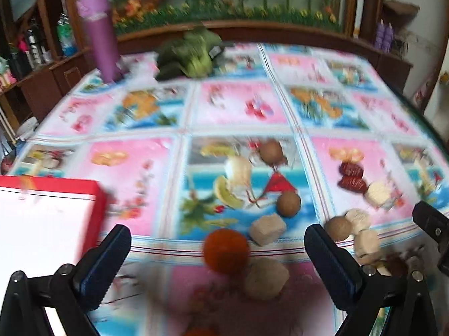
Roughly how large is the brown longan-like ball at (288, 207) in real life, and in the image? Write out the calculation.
Physical span ≈ 2.2 cm
Edges: (288, 191), (288, 218)
Apparent span = 218 - 191 = 27 px
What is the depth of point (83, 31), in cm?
87.2
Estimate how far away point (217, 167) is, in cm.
20.2
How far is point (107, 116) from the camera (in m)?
0.281
